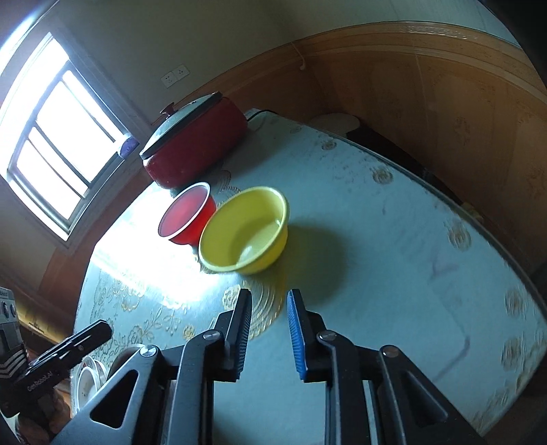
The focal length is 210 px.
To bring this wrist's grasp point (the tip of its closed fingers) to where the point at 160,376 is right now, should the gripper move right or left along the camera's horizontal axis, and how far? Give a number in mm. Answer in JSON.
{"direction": "left", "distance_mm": 38}

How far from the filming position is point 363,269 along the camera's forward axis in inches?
7.11

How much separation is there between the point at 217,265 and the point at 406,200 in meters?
0.219

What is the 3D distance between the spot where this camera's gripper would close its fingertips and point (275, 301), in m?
0.083

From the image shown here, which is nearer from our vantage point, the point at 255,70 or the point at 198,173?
the point at 198,173

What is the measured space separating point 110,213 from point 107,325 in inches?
61.33

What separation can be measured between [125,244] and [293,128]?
1.853 ft

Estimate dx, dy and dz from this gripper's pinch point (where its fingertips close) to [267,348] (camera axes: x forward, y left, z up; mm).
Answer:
(52, 3, -68)

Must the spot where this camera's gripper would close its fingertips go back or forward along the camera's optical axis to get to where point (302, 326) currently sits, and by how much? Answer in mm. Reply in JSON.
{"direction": "back", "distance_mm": 44}

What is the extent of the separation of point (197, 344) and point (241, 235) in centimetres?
21.3

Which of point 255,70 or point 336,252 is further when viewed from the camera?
point 255,70

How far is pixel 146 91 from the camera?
88.2cm

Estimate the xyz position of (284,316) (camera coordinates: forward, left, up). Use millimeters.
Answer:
(194, -15, -75)

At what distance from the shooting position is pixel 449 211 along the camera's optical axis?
0.158m

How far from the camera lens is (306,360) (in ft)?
0.224

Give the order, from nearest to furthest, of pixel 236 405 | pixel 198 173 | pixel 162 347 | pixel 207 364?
pixel 207 364 < pixel 236 405 < pixel 162 347 < pixel 198 173

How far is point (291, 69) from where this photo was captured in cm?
107.9

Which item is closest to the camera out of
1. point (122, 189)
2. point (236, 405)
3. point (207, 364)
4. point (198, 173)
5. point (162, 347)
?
point (207, 364)

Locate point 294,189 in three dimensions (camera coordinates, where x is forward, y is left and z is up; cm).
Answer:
(29.2, -3.5, 7.0)

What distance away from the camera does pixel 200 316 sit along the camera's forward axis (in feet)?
0.794

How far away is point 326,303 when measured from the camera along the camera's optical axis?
181 millimetres

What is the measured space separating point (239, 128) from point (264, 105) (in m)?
0.946

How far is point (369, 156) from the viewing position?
25.9 centimetres

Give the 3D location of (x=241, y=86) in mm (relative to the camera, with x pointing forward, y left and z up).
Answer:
(1070, 178, 966)

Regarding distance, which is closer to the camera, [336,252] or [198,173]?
[336,252]

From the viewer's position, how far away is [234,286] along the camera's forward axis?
0.243m

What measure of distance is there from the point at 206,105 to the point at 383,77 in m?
0.880
